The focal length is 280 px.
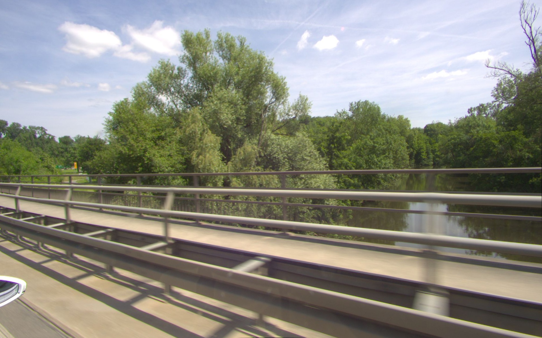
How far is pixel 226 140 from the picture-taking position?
77.4ft

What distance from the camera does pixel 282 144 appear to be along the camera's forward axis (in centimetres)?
2043

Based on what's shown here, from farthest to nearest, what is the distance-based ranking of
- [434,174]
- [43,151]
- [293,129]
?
1. [43,151]
2. [293,129]
3. [434,174]

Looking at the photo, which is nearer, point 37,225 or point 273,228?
point 37,225

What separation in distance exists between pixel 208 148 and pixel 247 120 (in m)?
8.03

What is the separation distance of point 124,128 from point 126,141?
30.5 inches

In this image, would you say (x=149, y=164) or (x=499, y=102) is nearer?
(x=149, y=164)

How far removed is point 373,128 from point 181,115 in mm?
44766

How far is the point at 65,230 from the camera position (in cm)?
459

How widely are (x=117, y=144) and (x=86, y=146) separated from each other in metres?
77.2

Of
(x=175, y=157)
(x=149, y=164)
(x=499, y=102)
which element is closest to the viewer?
(x=149, y=164)

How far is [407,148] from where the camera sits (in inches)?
2577

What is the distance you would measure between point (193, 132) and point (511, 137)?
70645 millimetres

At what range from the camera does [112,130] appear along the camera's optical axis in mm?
16378

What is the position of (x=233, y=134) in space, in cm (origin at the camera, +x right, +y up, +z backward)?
(-269, 269, -1962)

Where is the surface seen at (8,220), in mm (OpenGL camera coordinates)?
(-5291, -903, -5578)

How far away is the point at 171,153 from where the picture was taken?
1812 cm

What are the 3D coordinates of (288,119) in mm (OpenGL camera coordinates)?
(1523, 4735, -24741)

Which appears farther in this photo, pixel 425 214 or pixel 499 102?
pixel 499 102

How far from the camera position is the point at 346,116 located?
67315 mm

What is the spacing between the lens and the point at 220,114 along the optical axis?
17.4m

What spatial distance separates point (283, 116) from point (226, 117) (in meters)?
8.46

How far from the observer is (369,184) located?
47.1m
